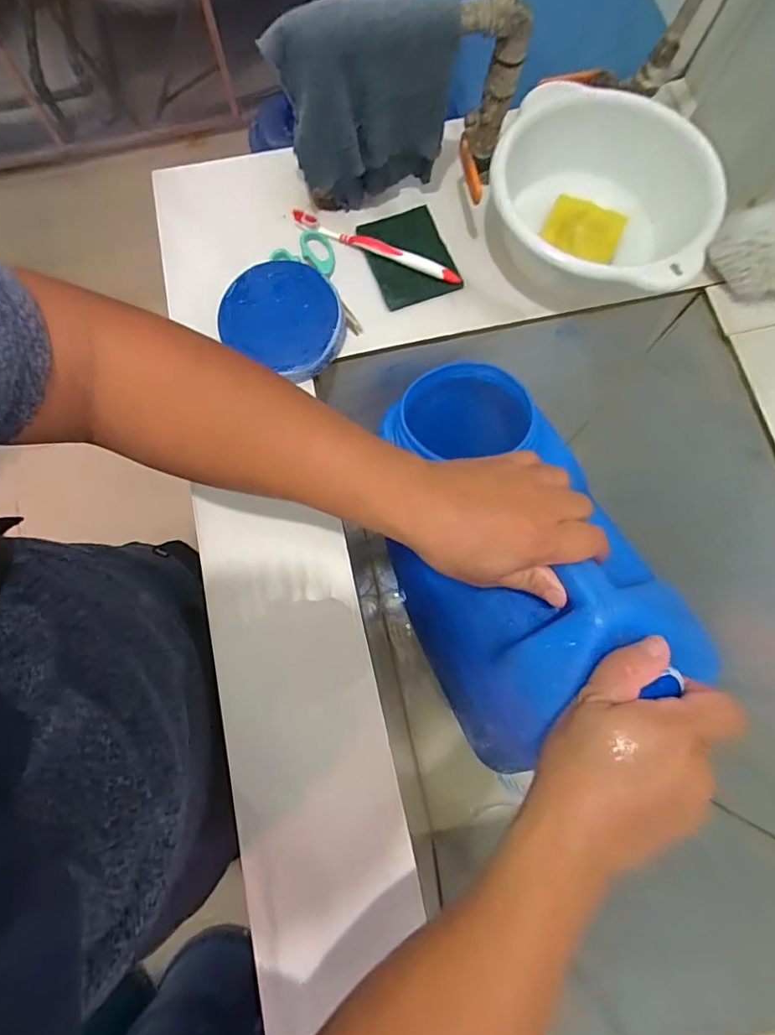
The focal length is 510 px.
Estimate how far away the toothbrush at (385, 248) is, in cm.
51.9
